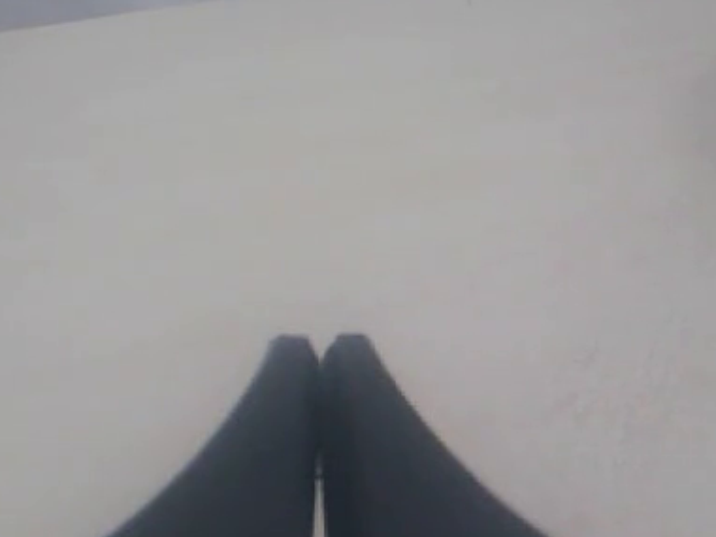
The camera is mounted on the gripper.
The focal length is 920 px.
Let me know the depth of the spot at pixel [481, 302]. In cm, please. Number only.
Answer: 38.6
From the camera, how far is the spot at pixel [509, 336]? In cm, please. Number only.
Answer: 36.8
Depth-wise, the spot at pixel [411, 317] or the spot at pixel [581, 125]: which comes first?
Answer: spot at pixel [411, 317]
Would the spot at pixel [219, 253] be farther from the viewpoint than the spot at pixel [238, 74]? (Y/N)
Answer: N
